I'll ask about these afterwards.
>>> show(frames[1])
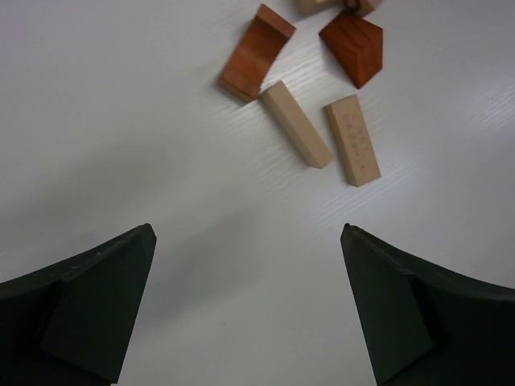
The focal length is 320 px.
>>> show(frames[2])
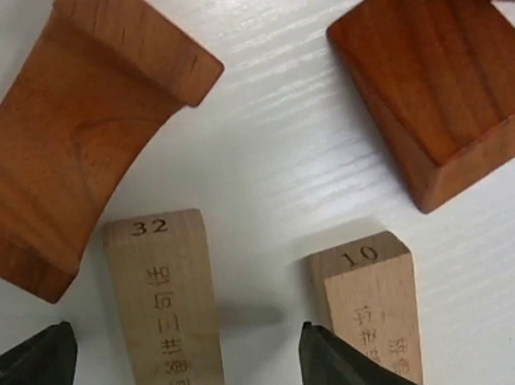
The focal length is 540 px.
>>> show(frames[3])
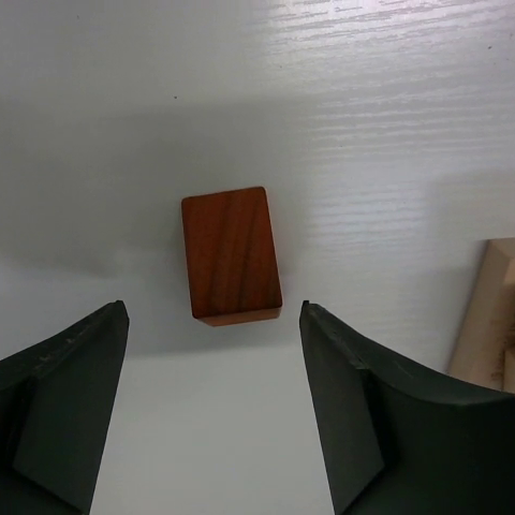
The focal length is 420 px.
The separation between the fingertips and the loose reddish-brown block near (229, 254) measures 2.3cm.
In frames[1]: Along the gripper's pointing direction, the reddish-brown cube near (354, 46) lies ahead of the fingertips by 15.5cm.
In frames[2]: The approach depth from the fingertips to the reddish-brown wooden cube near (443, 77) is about 2.1cm.
